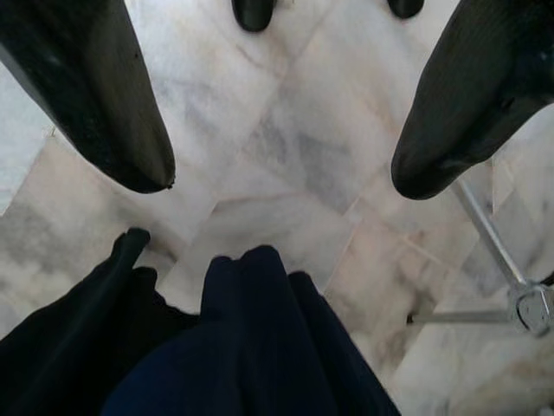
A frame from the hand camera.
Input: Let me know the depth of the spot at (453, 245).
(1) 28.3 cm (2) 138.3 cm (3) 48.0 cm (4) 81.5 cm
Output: (4) 81.5 cm
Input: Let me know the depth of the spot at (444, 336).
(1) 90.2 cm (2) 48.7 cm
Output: (1) 90.2 cm
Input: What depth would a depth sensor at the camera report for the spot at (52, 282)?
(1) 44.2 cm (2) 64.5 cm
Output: (2) 64.5 cm
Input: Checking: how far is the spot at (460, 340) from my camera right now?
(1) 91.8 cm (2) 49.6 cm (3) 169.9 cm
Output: (1) 91.8 cm
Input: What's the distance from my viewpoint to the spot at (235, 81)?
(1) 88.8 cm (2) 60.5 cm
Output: (2) 60.5 cm
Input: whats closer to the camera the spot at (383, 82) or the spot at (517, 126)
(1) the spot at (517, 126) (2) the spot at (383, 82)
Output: (1) the spot at (517, 126)
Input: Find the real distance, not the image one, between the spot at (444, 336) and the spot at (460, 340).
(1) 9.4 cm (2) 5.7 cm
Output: (2) 5.7 cm
